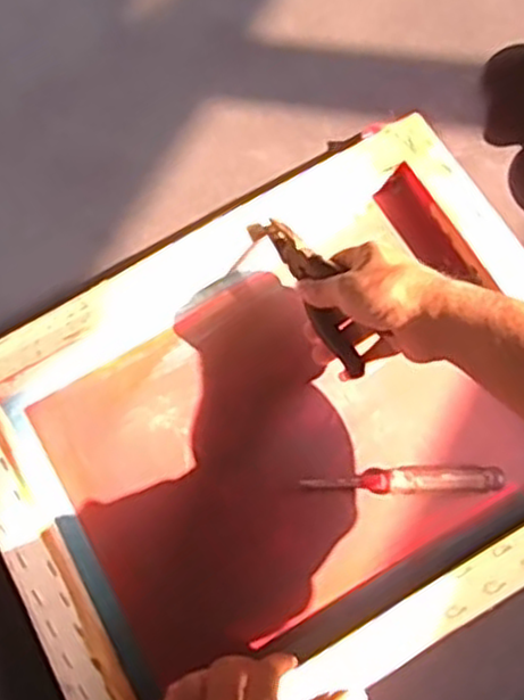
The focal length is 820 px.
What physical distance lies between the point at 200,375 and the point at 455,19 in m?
0.421

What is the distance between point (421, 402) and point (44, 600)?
31.9 centimetres

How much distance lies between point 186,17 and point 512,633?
61.0 cm

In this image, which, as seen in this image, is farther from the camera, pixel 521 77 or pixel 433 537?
pixel 521 77

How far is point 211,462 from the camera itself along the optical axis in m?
0.669

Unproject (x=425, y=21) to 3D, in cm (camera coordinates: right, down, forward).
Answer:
(15.8, -31.7, 77.3)

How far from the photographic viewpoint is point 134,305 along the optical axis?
0.690 meters

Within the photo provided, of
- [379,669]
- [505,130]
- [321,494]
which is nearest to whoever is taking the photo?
[379,669]

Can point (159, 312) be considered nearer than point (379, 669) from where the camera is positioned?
No

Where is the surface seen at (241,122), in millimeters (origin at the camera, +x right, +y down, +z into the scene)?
(-19, -211, 753)

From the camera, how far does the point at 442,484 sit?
636 mm

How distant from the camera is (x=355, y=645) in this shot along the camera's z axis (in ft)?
1.946

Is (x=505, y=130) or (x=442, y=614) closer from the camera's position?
(x=442, y=614)

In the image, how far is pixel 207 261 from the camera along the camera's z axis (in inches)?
27.72

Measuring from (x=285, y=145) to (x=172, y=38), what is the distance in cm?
15.7

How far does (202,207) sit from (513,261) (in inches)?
10.83

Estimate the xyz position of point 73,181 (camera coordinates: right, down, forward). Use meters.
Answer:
(-0.174, -0.156, 0.758)

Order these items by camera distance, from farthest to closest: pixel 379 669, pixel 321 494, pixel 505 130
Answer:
pixel 505 130
pixel 321 494
pixel 379 669

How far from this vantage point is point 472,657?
62.8 centimetres

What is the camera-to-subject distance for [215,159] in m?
0.748

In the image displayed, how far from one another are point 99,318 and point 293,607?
0.899 ft

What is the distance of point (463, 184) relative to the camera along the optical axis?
68.5 cm

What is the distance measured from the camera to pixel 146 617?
2.106 ft
